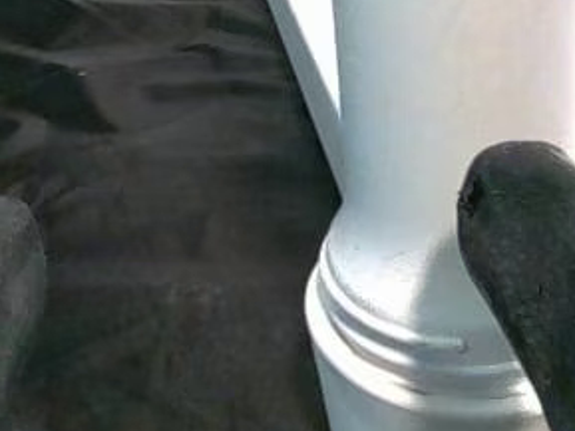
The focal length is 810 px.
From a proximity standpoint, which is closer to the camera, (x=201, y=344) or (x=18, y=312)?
(x=18, y=312)

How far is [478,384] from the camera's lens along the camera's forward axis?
143 millimetres

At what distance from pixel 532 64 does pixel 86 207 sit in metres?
0.20

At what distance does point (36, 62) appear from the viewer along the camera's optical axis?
0.38 metres

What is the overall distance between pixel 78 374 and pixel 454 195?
0.13m

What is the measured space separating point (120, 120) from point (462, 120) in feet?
0.75

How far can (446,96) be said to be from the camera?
122 mm

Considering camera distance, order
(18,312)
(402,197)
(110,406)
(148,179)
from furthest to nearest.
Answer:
(148,179), (110,406), (402,197), (18,312)

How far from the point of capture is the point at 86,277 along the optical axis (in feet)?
0.83

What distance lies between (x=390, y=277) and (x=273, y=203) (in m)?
0.13

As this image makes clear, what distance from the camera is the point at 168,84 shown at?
35.0cm

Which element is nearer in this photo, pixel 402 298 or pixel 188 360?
pixel 402 298

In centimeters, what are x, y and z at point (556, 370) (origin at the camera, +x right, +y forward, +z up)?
(2.7, 8.8, -1.5)

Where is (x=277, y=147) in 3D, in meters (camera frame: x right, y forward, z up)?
(-0.004, 0.302, 0.025)

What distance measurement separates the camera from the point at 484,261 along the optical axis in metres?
0.10

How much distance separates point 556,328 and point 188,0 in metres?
0.37

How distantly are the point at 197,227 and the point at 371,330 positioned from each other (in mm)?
128

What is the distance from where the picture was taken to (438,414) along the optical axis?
148 mm

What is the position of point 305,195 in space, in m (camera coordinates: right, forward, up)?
(0.006, 0.277, 0.007)

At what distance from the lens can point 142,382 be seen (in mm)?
218

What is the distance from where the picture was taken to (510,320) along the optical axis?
99 mm

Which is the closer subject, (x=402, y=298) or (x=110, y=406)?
(x=402, y=298)

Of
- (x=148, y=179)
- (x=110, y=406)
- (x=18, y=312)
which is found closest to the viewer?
(x=18, y=312)
